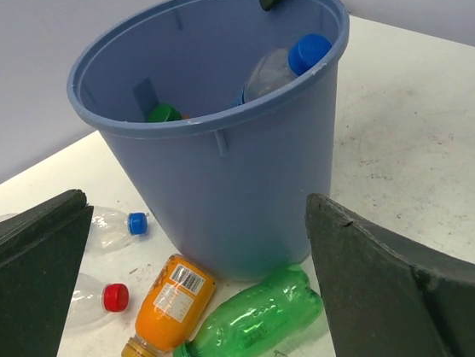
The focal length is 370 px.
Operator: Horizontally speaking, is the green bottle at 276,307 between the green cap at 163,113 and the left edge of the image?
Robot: no
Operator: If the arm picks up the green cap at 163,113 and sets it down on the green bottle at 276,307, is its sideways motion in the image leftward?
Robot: no
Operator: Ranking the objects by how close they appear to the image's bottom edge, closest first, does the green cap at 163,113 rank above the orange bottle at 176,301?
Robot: no
